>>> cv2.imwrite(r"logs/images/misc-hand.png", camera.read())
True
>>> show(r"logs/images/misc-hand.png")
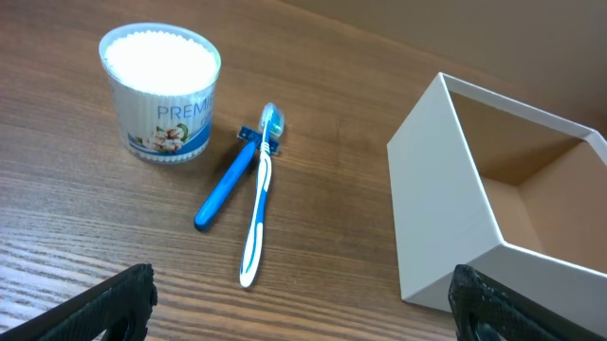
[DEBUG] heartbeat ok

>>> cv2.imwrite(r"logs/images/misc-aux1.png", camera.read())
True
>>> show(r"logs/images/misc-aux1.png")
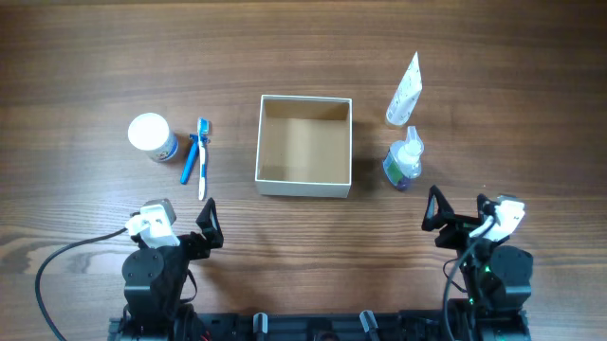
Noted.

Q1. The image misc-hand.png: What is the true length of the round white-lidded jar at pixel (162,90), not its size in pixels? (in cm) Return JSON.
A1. {"answer_cm": 11}

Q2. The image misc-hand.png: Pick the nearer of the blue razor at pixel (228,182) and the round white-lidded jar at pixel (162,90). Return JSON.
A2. {"answer": "round white-lidded jar"}

